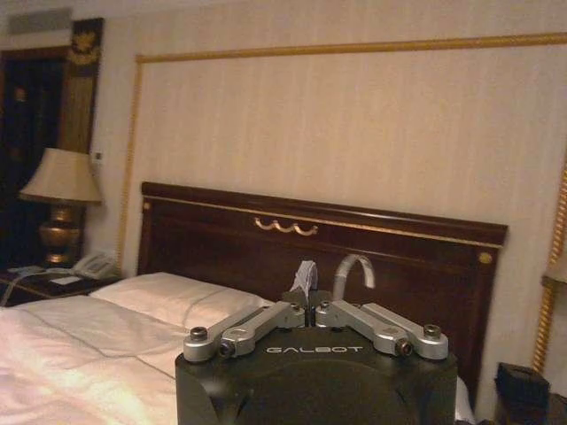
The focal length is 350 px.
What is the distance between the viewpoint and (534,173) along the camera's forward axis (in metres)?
1.428

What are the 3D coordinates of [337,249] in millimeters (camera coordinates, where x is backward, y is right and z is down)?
(-1698, 255, 158)

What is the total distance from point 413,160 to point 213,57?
4.227 feet

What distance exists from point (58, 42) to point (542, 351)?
11.423ft

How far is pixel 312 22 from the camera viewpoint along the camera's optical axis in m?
1.810

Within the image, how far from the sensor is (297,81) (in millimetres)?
1839

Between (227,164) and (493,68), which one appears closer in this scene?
(493,68)

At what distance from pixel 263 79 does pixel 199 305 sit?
1236 mm

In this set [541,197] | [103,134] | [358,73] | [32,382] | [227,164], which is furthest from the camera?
[103,134]

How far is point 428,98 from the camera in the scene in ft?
5.213

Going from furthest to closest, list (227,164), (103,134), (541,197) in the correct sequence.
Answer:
(103,134) > (227,164) > (541,197)

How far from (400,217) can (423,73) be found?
2.220ft

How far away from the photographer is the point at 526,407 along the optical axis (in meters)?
1.177

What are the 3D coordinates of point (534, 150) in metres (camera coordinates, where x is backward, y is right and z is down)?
(-1.428, 1.033, -0.276)

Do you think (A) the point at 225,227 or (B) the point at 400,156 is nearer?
(B) the point at 400,156

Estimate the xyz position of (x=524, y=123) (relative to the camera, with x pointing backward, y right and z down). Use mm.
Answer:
(-1442, 1003, -390)

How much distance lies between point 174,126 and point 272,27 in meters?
0.814

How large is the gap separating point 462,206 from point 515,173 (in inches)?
9.56

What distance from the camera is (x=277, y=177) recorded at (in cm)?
187.8

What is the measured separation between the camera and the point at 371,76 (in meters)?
1.689

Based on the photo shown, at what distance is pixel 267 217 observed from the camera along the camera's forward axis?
183.6cm

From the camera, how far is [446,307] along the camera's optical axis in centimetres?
151.4
